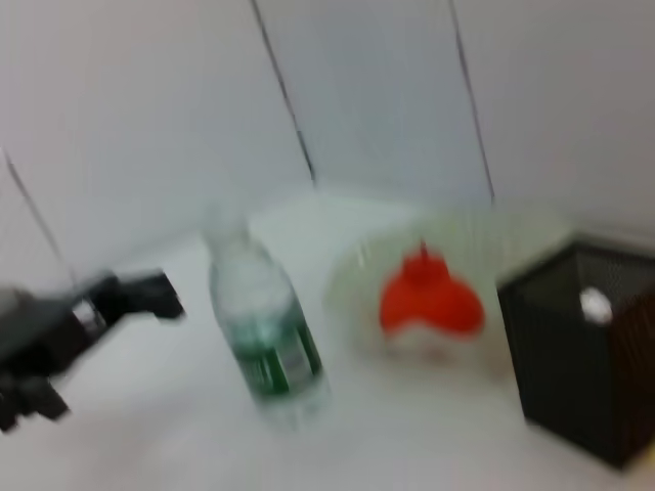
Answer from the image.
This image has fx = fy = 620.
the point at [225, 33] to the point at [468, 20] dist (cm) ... 43
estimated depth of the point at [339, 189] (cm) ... 96
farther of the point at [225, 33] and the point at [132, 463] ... point at [225, 33]
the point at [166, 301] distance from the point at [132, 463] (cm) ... 15
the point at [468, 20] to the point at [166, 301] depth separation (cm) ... 18
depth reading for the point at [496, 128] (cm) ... 65
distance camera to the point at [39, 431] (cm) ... 57
